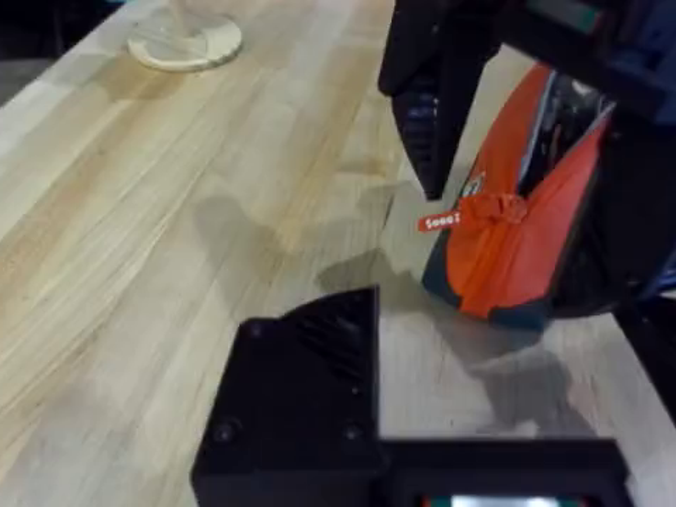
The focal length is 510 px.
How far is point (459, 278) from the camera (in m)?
0.277
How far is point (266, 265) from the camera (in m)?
0.319
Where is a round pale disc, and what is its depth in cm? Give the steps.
Location: (168, 51)
Opposite edges: (132, 36), (238, 48)
Size in the image = √((238 - 132)² + (48 - 36)²) = 107 px
Real size ≈ 9.7 cm
Distance = focal length · real size / size in the image = 510 · 9.7 / 107 = 46.2 cm
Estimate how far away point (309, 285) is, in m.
0.312
